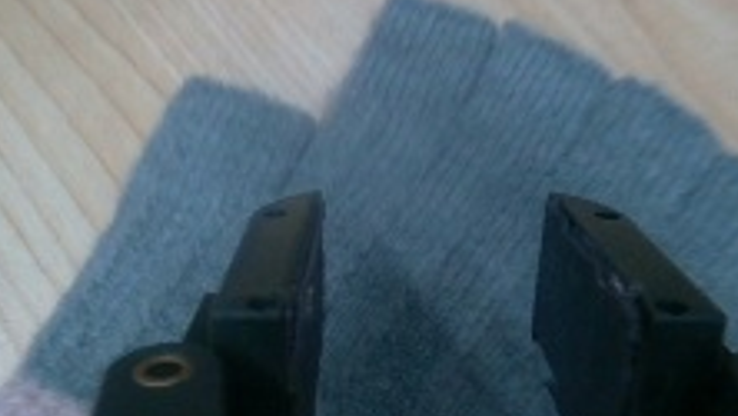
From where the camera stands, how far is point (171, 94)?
14.9 cm

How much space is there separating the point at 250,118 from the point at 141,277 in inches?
1.36

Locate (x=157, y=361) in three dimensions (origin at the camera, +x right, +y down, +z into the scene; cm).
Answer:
(-2.0, 1.5, 6.9)

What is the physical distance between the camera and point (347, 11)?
0.16 meters

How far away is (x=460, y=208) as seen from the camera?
0.369ft

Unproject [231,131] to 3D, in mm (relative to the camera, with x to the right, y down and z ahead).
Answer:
(-24, -13, 127)

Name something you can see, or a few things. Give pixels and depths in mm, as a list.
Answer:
- grey glove (490,158): 118 mm

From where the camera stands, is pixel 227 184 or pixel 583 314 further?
pixel 227 184

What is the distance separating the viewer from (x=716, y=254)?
0.359ft

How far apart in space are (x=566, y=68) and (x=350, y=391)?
6.9cm

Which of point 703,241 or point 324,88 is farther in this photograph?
point 324,88

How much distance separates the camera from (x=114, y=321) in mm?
112

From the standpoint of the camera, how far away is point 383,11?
0.16 m

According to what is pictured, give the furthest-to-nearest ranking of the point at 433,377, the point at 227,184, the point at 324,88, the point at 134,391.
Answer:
the point at 324,88, the point at 227,184, the point at 433,377, the point at 134,391

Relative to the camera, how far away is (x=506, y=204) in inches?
4.43

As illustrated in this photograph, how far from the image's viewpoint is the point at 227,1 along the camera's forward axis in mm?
160

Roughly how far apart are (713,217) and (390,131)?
0.174 feet

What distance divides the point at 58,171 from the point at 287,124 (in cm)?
4.9
